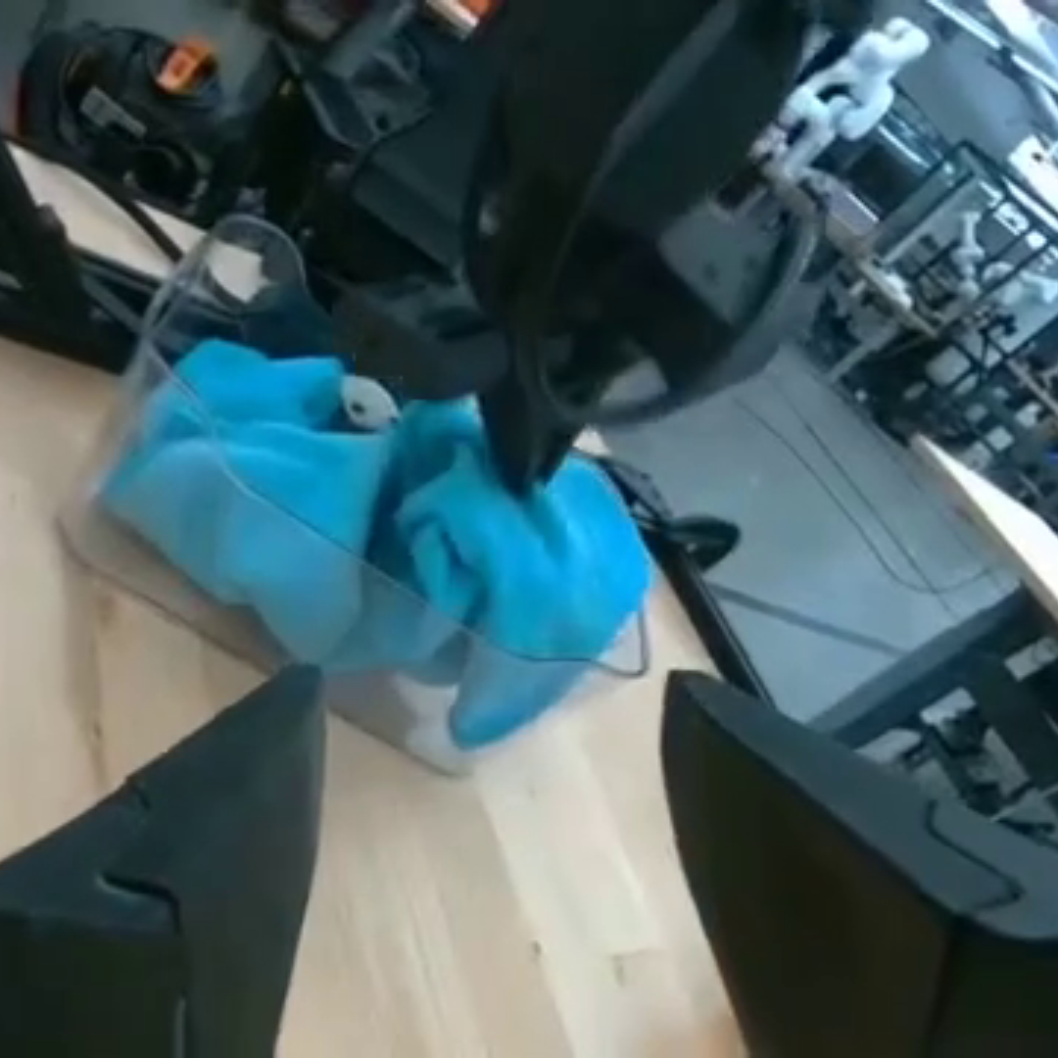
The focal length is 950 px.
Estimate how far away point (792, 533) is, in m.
3.808
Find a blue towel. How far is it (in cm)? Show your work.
Location: (524, 568)
Edge pixels: (148, 403), (607, 648)
Size in the image = √((607 − 148)² + (648 − 403)²) = 520 px
Actual size ≈ 21.6 cm
Distance = focal length × actual size / size in the image = 950 × 21.6 / 520 = 39.5 cm
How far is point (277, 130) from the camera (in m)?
2.004
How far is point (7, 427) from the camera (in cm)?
40.7
